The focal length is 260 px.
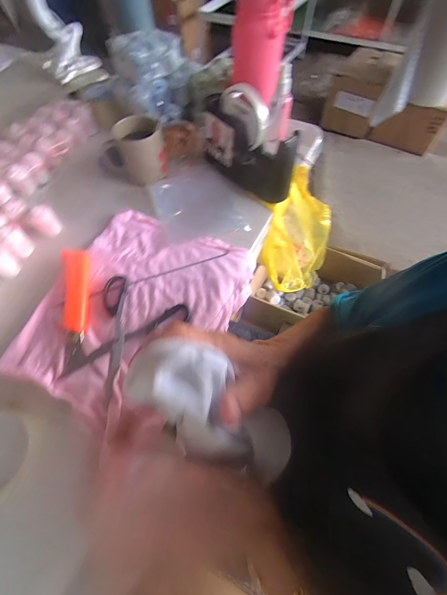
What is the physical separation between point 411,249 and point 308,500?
146.3 cm

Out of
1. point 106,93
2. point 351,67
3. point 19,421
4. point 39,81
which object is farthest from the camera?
point 351,67

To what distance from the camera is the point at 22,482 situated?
0.871 ft

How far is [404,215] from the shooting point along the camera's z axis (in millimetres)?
1387

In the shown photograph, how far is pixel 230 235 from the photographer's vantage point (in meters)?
0.418

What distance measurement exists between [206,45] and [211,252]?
2625 mm

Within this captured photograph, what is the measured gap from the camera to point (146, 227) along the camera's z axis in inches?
16.53

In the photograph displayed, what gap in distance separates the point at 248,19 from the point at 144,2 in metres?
0.318

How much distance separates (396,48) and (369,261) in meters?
1.935

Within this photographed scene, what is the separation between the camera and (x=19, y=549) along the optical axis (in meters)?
0.253

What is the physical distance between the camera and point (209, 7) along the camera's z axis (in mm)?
1618

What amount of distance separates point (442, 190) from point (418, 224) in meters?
0.316

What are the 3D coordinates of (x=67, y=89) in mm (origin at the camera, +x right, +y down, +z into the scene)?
(-407, -544, 681)

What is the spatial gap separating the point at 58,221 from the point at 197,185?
0.773ft

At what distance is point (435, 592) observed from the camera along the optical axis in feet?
0.484

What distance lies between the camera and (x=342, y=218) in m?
1.401

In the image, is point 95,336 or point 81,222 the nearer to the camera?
point 95,336

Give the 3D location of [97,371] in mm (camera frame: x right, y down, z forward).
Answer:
(-151, 89, 313)

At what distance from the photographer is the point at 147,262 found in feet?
1.284

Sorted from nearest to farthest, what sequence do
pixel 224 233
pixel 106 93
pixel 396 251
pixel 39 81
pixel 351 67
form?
pixel 224 233, pixel 106 93, pixel 39 81, pixel 396 251, pixel 351 67

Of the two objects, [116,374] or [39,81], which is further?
[39,81]

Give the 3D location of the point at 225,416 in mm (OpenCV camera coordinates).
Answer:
(2, 75, 164)

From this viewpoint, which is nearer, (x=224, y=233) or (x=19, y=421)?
(x=19, y=421)
